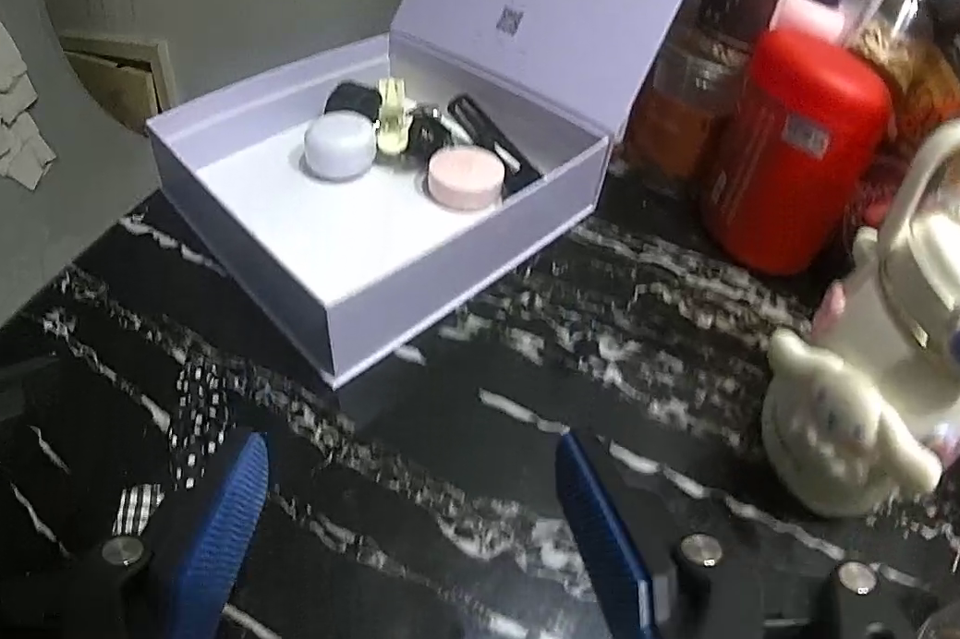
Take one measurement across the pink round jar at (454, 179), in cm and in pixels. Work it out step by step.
Actual size ≈ 5.2 cm
Endpoints: (425, 179), (504, 179)
Apparent size = 504 - 425 = 79 px
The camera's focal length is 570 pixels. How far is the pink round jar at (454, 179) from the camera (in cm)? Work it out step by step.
Distance from the camera = focal length * actual size / apparent size = 570 * 5.2 / 79 = 37.5 cm
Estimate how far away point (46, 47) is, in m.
0.771
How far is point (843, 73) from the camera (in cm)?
24.9
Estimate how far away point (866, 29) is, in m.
0.267
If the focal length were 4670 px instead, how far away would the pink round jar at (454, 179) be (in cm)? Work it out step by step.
Distance from the camera = focal length * actual size / apparent size = 4670 * 5.2 / 79 = 307.4 cm
